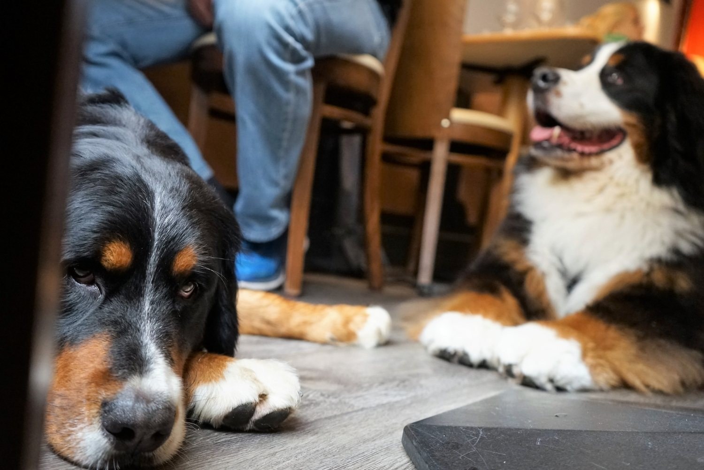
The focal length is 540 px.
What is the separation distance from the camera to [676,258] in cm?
174

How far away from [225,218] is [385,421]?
0.56 meters

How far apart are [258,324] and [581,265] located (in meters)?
1.18

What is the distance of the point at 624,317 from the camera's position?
5.36 feet

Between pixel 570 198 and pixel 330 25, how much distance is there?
117 centimetres

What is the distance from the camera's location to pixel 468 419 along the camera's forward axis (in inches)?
40.8

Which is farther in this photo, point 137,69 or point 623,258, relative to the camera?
point 137,69

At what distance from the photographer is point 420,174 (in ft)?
14.9

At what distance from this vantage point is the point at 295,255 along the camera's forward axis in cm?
248

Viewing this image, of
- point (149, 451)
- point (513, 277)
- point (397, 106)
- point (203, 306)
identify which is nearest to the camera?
point (149, 451)

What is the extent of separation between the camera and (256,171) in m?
2.24

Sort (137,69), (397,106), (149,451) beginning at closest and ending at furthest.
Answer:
(149,451)
(137,69)
(397,106)

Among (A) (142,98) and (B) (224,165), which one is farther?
(B) (224,165)

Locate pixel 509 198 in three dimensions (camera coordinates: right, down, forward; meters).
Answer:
(0.66, -0.15, 2.26)

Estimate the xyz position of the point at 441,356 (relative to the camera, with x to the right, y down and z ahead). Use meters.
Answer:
(0.29, 0.39, 1.72)

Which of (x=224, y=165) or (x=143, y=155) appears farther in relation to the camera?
(x=224, y=165)

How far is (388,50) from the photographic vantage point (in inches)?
112

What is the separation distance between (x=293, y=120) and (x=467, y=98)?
3302 millimetres

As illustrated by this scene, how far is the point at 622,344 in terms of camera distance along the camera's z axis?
5.12 feet

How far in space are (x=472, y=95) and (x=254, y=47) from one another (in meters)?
3.45

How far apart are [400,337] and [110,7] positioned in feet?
5.97

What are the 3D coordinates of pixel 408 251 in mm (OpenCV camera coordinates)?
(500, 143, 4785)

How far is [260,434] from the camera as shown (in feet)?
3.07
